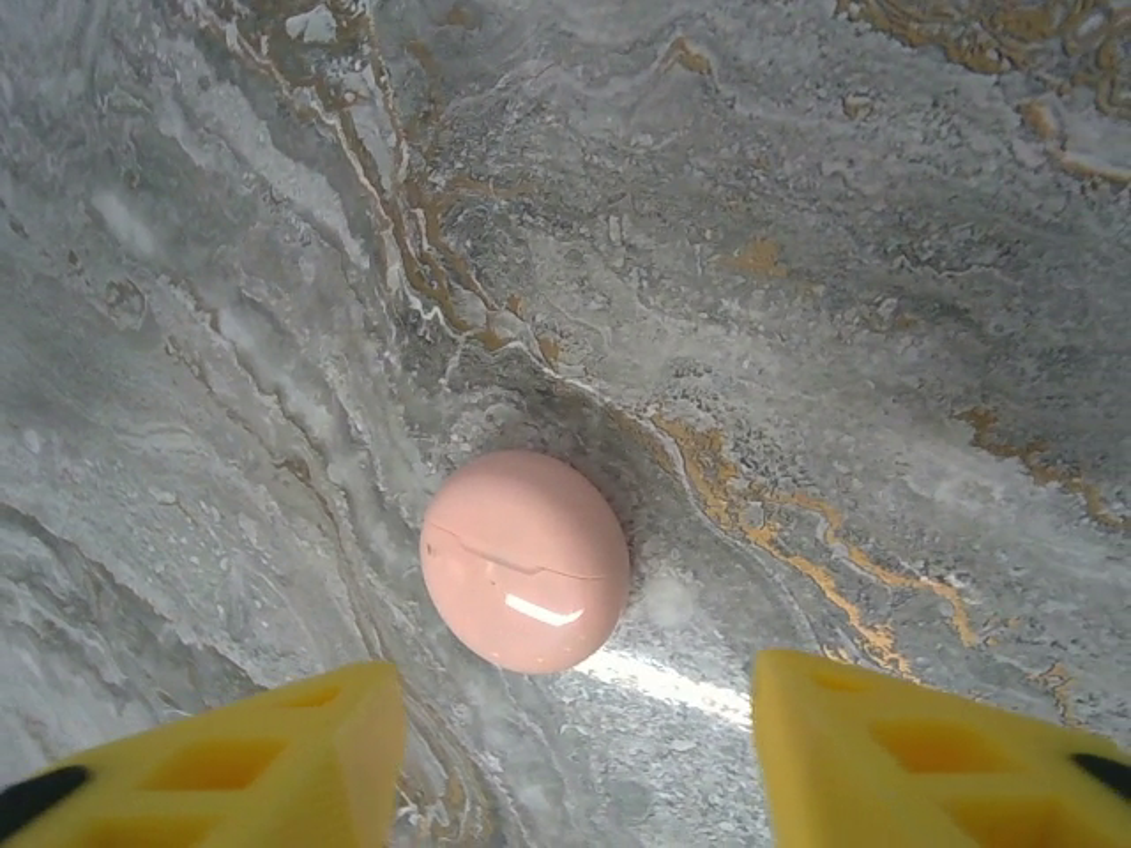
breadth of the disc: 4.8 centimetres
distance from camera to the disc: 13.8 centimetres
